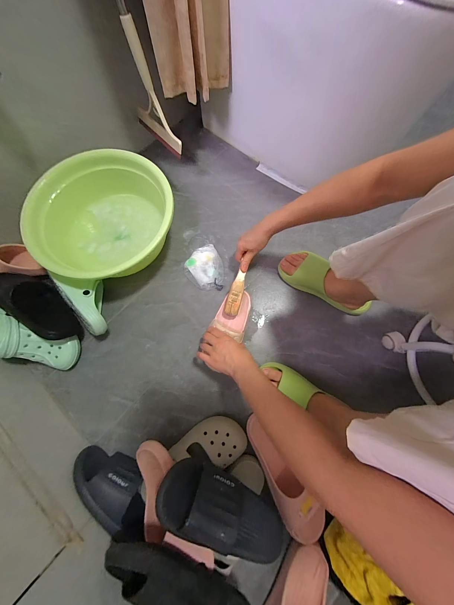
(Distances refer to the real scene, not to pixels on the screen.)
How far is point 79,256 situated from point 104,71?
0.49 m

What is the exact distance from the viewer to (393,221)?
62.8 centimetres

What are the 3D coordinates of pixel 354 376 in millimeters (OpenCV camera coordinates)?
(336, 194, 551)

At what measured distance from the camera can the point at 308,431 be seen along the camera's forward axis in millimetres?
256

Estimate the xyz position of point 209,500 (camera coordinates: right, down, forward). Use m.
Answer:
(-0.031, 0.342, 0.363)

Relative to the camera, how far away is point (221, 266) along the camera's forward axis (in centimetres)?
60.3

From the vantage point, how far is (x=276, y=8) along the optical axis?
16.25 inches

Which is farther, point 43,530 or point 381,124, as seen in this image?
point 381,124

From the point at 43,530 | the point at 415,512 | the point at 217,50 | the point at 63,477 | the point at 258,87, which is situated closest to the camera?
the point at 415,512

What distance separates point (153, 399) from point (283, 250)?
551mm

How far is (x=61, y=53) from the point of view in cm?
51.7

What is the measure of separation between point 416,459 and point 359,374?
0.43 metres

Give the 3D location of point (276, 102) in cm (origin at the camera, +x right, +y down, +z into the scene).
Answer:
(13.3, -54.0, 56.7)

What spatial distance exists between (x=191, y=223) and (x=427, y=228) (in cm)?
58.6

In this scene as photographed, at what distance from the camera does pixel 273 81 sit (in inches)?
20.81

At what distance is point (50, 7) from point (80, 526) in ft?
3.38

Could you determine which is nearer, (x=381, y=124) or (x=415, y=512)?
(x=415, y=512)

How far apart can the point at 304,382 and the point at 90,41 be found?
963 millimetres

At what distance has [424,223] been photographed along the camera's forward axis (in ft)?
0.67

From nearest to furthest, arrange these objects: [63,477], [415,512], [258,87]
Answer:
[415,512] → [63,477] → [258,87]

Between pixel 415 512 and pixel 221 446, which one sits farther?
pixel 221 446

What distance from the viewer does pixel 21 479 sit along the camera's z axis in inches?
13.64

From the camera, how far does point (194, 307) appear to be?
1.959 ft
